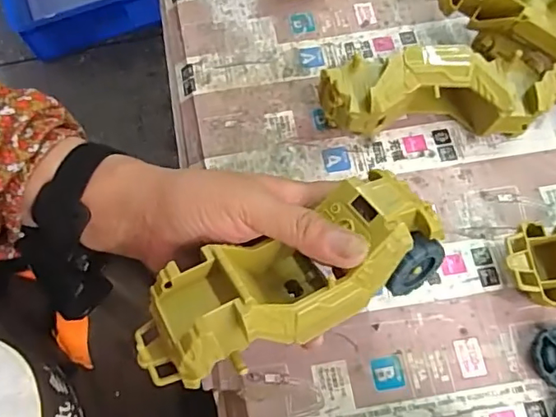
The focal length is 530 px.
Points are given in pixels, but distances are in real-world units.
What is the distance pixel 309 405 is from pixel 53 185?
213 mm

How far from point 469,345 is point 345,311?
12.4 cm

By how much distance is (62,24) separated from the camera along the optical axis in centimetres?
118.0

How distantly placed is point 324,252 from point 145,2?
1.11 metres

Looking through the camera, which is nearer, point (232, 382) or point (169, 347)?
point (169, 347)

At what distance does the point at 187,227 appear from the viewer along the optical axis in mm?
286

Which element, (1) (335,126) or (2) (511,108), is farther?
(1) (335,126)

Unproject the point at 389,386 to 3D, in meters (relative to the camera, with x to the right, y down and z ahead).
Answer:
(0.072, 0.115, 0.360)

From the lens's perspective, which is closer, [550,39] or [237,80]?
[550,39]

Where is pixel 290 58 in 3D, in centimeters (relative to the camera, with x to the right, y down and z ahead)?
(1.0, -12.7, 44.2)

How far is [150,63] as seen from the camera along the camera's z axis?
49.76 inches

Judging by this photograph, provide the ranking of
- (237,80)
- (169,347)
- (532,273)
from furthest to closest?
(237,80)
(532,273)
(169,347)

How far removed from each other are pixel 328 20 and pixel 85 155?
0.824 ft

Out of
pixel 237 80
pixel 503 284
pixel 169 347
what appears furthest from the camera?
pixel 237 80

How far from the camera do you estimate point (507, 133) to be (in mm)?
410

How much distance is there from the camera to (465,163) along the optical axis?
412 millimetres

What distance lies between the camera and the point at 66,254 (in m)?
0.33

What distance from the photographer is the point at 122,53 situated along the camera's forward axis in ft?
4.21

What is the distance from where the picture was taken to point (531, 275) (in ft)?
1.14

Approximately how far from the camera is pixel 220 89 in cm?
43.1

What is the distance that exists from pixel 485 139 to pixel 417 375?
18.5 cm

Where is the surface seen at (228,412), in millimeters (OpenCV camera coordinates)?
(-34, 137, 368)

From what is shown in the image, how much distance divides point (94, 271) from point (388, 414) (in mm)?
209
